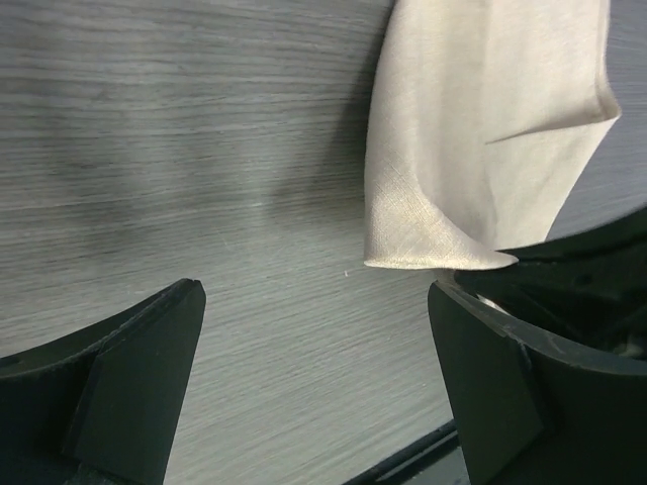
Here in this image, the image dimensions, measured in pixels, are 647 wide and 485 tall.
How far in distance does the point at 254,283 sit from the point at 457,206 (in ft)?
0.51

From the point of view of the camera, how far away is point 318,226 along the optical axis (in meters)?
0.22

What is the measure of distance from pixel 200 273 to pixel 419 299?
0.16 meters

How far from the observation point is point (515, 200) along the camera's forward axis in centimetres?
31.5

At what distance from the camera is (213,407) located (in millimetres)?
216

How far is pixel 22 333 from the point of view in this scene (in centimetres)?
15.6

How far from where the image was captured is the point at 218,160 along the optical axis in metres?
0.18

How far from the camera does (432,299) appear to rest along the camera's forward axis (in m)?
0.15

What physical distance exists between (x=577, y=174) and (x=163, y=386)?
14.66 inches

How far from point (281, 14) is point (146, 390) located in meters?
0.17

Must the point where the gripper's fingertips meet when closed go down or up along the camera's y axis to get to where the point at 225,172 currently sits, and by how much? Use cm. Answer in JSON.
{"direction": "up", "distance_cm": 5.2}

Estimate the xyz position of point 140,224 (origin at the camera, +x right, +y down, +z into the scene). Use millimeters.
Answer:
(-79, -9, 170)

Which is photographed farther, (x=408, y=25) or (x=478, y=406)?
(x=408, y=25)

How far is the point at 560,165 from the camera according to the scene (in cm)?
33.2

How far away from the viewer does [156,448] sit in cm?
10.7

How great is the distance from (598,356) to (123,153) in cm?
16.9

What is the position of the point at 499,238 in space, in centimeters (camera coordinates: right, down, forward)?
(13.9, -0.5, 31.4)

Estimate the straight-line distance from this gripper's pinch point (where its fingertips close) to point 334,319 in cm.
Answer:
10.4

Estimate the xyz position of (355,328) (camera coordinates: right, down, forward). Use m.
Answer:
(0.020, 0.055, 0.262)

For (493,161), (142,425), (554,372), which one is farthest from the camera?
(493,161)

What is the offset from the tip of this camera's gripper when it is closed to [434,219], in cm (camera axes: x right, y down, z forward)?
(5.5, -3.0, 3.6)

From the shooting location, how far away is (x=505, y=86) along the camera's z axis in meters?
0.28

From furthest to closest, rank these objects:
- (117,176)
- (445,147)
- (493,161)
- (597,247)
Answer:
1. (493,161)
2. (445,147)
3. (597,247)
4. (117,176)

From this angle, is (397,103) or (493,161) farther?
(493,161)

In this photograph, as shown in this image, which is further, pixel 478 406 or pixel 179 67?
pixel 179 67

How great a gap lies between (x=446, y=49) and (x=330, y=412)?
0.25m

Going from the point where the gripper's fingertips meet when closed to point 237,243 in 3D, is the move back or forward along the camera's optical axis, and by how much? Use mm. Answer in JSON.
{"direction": "forward", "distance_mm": 49}
